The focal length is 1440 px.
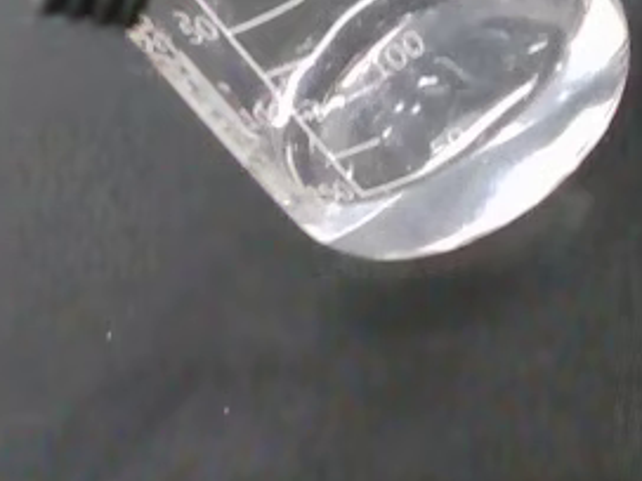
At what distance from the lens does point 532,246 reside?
0.213 metres

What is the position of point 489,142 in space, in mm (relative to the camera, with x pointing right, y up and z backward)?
(25, 15, -213)

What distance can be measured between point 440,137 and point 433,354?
0.032 m

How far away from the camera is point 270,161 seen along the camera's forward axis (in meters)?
0.218

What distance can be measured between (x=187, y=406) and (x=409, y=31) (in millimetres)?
72

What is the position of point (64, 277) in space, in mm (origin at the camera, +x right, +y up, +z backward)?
(-49, -7, -278)

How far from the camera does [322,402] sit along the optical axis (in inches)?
8.52

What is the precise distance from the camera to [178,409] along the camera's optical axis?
234 mm

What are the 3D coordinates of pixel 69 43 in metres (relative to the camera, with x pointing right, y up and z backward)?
(-0.059, 0.047, -0.341)

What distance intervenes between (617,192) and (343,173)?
40mm

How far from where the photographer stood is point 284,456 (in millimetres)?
214

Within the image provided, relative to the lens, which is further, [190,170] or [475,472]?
[190,170]

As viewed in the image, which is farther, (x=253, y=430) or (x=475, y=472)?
(x=253, y=430)

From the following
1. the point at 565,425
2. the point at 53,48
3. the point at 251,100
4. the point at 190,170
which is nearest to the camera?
the point at 565,425

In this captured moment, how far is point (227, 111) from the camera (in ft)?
0.700

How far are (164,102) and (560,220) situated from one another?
0.113 meters

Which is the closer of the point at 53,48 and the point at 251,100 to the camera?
the point at 251,100

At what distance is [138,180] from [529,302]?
0.347 ft

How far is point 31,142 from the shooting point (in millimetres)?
320

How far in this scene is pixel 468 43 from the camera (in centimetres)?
20.6

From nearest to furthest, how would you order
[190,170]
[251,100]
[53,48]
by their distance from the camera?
[251,100], [190,170], [53,48]

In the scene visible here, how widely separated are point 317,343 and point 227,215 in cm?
4.4

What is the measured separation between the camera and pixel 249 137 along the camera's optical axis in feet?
0.708
